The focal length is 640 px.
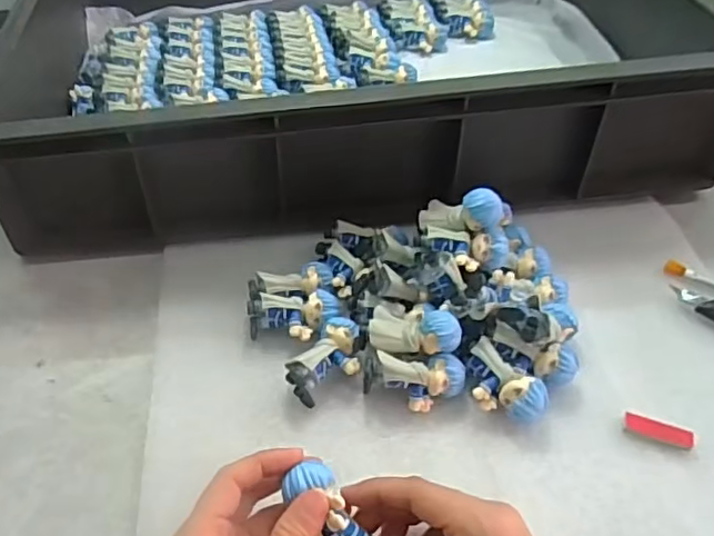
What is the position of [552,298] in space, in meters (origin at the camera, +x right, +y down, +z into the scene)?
(0.132, 0.021, 0.454)

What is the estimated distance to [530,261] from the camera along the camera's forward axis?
0.48 meters

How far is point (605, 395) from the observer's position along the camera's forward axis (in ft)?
1.40

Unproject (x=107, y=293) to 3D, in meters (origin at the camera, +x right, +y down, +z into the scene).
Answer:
(-0.196, 0.020, 0.479)

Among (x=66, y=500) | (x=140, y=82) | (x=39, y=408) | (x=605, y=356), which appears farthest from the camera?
(x=140, y=82)

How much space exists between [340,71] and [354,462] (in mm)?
414

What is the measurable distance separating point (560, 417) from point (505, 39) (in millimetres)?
497

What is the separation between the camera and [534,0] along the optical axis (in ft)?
2.67

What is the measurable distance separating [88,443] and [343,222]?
242mm

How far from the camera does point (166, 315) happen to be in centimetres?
45.6

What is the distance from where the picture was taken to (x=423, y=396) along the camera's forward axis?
0.41 m

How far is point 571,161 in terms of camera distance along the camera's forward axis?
53.3 centimetres

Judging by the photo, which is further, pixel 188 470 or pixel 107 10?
pixel 107 10

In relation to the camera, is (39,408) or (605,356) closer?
(39,408)

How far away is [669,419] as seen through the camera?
1.367 feet

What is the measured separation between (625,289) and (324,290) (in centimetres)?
22.1

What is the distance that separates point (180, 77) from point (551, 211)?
1.273ft

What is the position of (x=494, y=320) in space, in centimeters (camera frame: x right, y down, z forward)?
(8.8, 3.5, 42.5)

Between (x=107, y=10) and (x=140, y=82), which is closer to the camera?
(x=140, y=82)

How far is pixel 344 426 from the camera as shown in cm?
40.1

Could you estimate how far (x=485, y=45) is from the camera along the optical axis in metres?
0.75

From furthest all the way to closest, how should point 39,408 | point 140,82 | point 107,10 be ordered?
1. point 107,10
2. point 140,82
3. point 39,408
